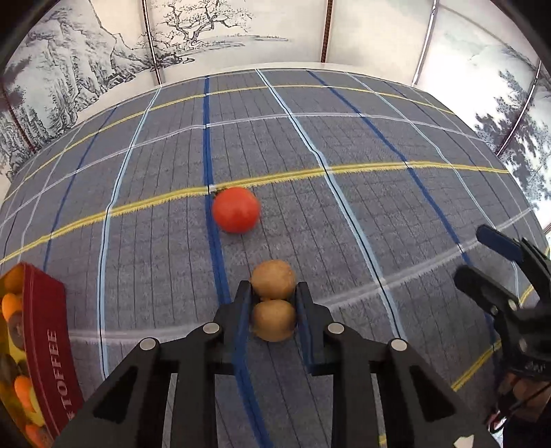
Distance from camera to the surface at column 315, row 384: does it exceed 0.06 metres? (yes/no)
yes
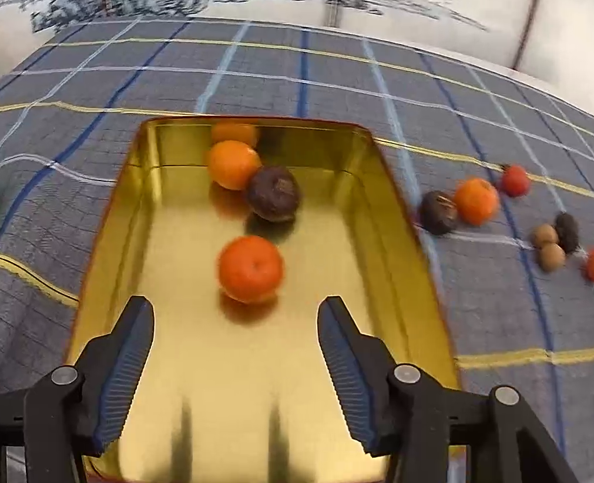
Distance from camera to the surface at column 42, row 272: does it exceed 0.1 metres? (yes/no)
yes
